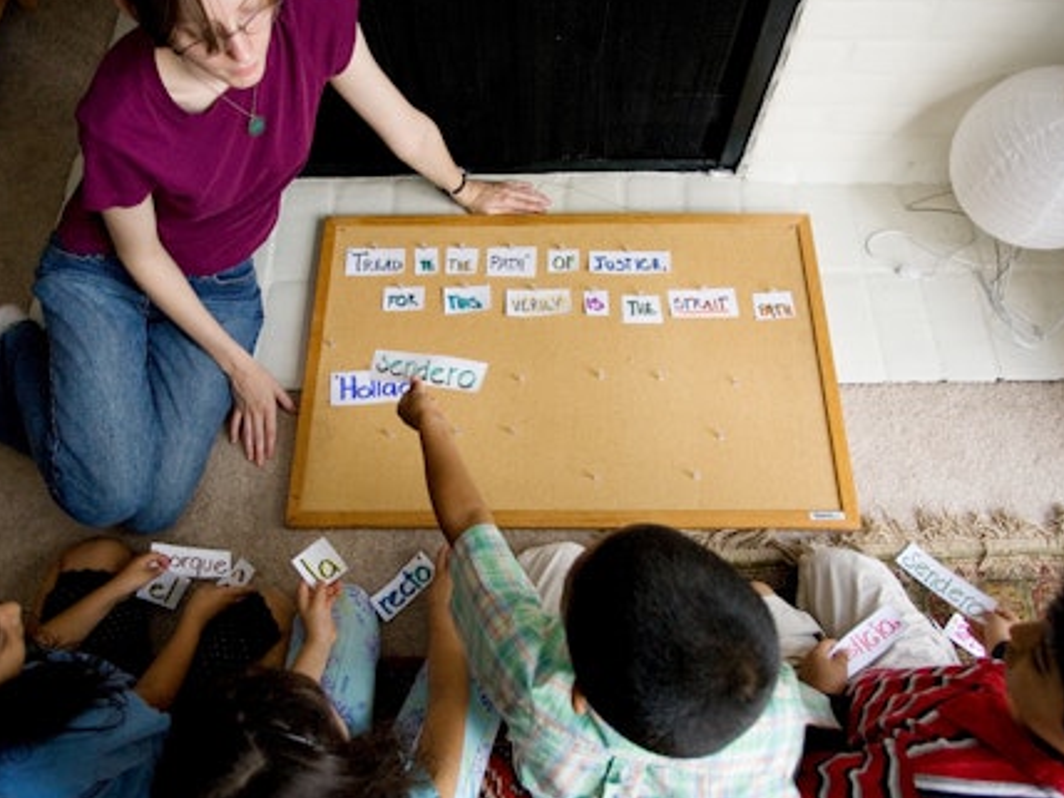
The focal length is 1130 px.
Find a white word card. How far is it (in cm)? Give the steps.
Pixel: (428, 369)
Opposite edges: (374, 361), (486, 376)
Span in the image = √((486 - 374)² + (376 - 361)²) = 113 px
Actual span ≈ 19.6 cm
Distance from the camera = focal length · actual span / span in the image = 1130 · 19.6 / 113 = 196.0 cm
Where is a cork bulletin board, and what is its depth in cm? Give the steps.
Pixel: (575, 369)
Opposite edges: (311, 364), (834, 379)
Span in the image = √((834 - 311)² + (379 - 364)²) = 523 px
Actual span ≈ 90.4 cm
Distance from the camera = focal length · actual span / span in the image = 1130 · 90.4 / 523 = 195.3 cm
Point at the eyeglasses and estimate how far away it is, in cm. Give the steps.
Pixel: (229, 36)
Opposite edges: (177, 53), (277, 13)
Span in the image = √((277 - 177)² + (53 - 13)²) = 108 px
Actual span ≈ 13.5 cm
Distance from the camera = focal length · actual span / span in the image = 1130 · 13.5 / 108 = 141.2 cm
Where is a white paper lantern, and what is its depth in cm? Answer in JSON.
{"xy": [1052, 157], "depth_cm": 172.2}
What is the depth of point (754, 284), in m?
2.015
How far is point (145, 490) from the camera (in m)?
1.817
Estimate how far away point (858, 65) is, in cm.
188.7
